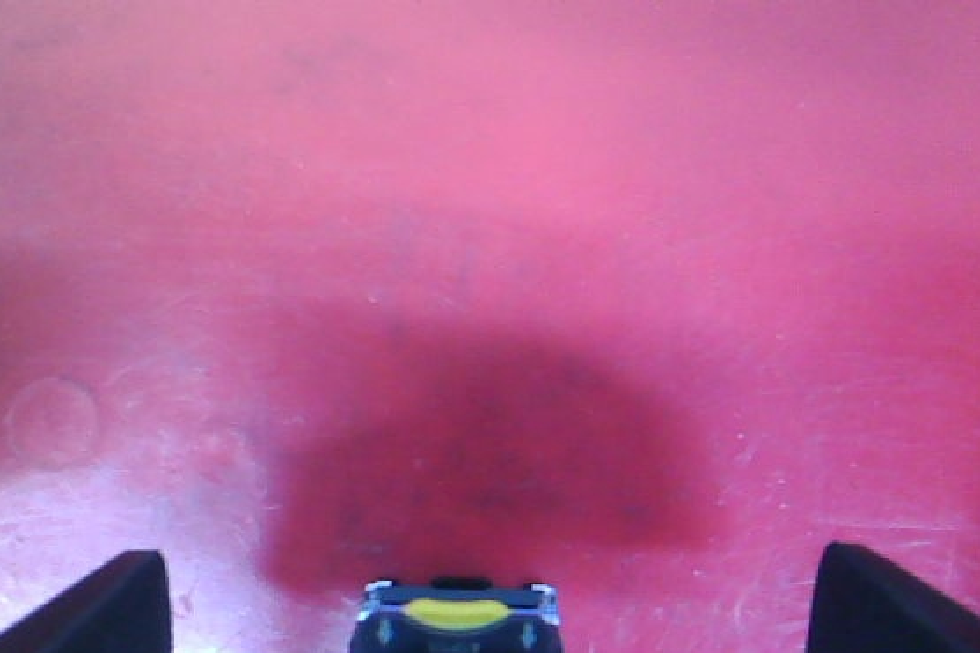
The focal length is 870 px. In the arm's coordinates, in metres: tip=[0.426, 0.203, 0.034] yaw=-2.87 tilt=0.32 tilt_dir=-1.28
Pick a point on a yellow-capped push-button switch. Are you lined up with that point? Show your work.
Yellow-capped push-button switch: at (437, 615)
Where the gripper would land: (492, 593)
Offset right in the picture ≈ -0.008 m
Offset up in the picture ≈ -0.004 m
Picture right, in the arm's axes = (cos(yaw), sin(yaw)) = (cos(-2.87), sin(-2.87)) = (-0.963, -0.268)
Picture up, in the arm's axes = (-sin(yaw), cos(yaw)) = (0.268, -0.963)
Move = offset right · picture right + offset up · picture up = -0.008 · (-0.963, -0.268) + (-0.004) · (0.268, -0.963) = (0.007, 0.006) m
Target = tip + move = (0.426, 0.203) + (0.007, 0.006) = (0.433, 0.209) m
Distance to move = √(0.007² + 0.006²) = 0.009 m
Lined up (within 0.02 m)? 0.009 < 0.02, so yes
